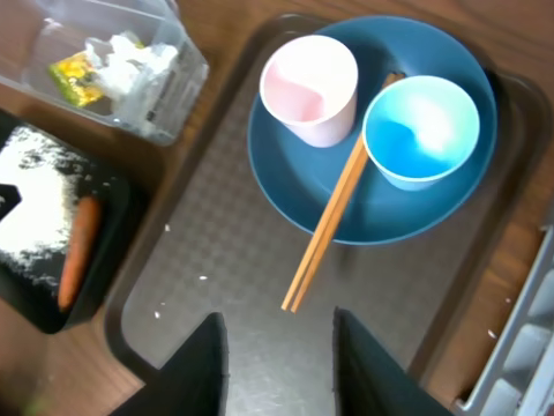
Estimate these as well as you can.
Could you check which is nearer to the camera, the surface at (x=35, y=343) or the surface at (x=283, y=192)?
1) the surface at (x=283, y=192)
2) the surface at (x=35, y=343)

1)

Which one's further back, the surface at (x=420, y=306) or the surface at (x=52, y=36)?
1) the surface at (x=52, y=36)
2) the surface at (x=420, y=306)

1)

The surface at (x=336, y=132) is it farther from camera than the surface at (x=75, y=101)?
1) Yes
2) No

2)

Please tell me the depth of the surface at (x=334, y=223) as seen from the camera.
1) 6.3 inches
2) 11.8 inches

2)

